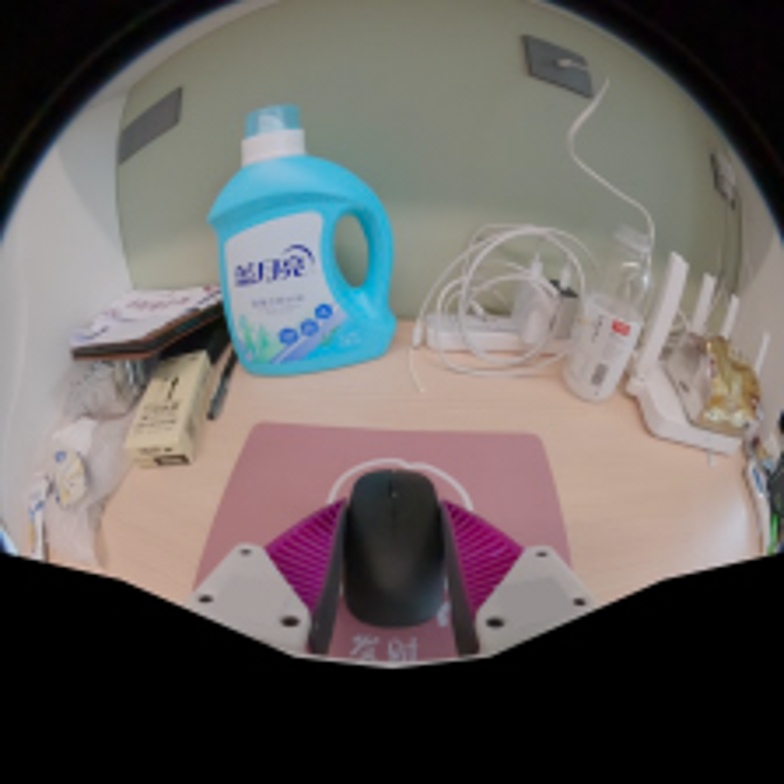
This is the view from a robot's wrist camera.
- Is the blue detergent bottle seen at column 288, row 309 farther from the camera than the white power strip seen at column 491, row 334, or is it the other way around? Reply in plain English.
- That's the white power strip.
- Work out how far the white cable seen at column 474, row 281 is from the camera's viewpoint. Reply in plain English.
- That's 35.4 cm.
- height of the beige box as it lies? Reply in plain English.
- Its top is 3.3 cm up.
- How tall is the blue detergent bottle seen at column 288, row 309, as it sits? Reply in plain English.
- It's 23.5 cm tall.
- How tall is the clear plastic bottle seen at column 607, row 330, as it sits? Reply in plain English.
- It's 17.5 cm tall.
